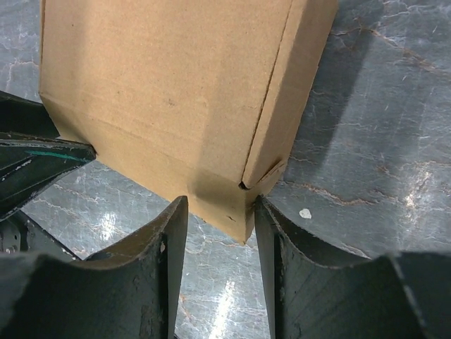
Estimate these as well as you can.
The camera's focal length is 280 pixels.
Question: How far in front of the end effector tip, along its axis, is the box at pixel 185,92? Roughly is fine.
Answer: Approx. 3 centimetres.

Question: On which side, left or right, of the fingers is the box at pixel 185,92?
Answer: Left.

